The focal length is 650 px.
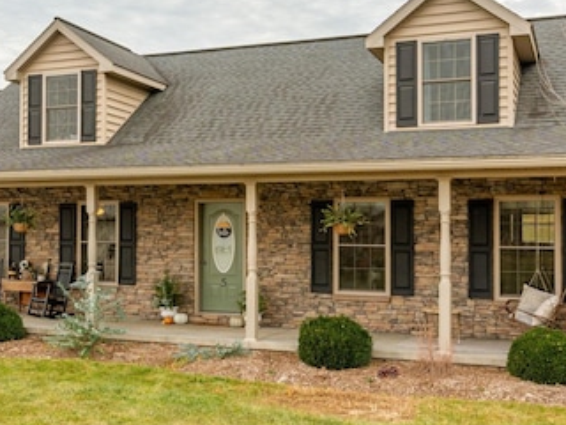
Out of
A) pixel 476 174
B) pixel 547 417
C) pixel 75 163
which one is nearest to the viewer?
pixel 547 417

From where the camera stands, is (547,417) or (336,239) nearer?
(547,417)

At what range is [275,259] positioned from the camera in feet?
37.1

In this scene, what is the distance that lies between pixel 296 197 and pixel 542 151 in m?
4.11

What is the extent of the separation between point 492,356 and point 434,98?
3.92 m

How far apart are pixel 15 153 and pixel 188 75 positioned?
405cm

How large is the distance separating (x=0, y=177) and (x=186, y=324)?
409 centimetres

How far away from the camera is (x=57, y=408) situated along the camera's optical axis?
7.30 meters

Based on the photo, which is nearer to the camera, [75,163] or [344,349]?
[344,349]

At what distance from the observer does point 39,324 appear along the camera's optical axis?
11486 millimetres

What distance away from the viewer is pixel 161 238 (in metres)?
12.0

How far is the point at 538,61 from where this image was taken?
11.3m

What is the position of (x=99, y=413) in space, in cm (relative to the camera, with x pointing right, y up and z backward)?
(-198, -215, -714)

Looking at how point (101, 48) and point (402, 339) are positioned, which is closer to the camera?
point (402, 339)

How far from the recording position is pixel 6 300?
42.0ft

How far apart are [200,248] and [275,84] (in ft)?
11.8

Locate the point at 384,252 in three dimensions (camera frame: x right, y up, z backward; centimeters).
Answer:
(162, -62, -1084)

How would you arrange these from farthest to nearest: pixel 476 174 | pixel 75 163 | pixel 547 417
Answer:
pixel 75 163
pixel 476 174
pixel 547 417

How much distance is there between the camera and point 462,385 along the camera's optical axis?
843cm

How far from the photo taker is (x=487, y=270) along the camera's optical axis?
10.4 meters

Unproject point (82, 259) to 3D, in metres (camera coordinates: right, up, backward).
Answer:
(-3.89, -0.90, -12.51)

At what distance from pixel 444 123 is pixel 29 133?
25.7 feet

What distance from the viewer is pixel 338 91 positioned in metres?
12.0
